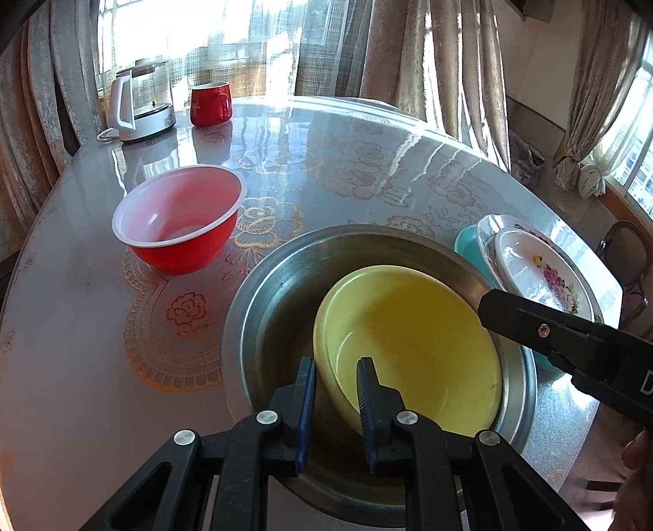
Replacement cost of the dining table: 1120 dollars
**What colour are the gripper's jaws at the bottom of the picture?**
The gripper's jaws are black.

**Estimate how far from the lens the yellow bowl at (421, 338) is. (in millimetres) Digits only.**
163

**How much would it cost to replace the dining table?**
1120 dollars

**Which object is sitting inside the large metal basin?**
A yellow bowl

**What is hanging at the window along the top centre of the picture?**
Curtains are hanging there.

**Taking the steel basin at (266, 294) as the closer one, how much farther is the red bowl at (177, 223)? (in millimetres) Digits only.**
94

